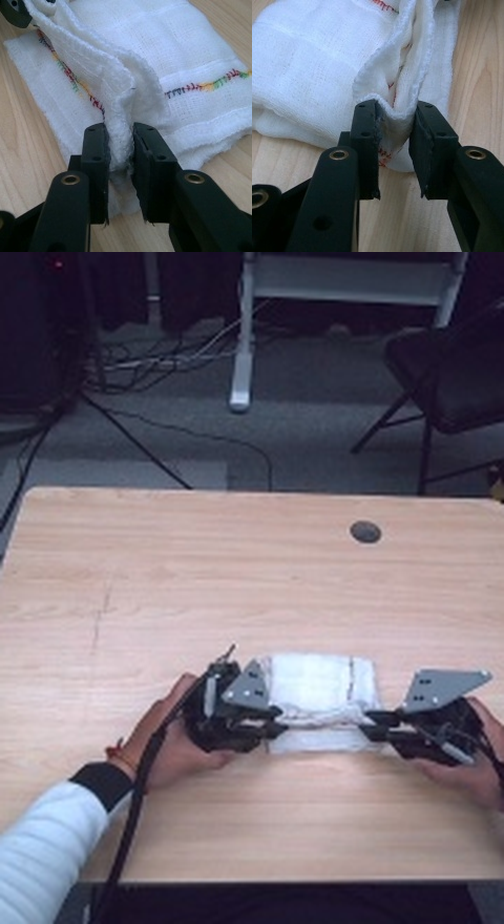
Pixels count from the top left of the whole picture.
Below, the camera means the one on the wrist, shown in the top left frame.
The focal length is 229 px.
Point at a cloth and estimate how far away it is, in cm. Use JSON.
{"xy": [199, 58], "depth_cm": 13.5}
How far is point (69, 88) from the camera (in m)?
0.14
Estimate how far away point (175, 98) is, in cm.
12.5
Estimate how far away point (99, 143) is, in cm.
8.1
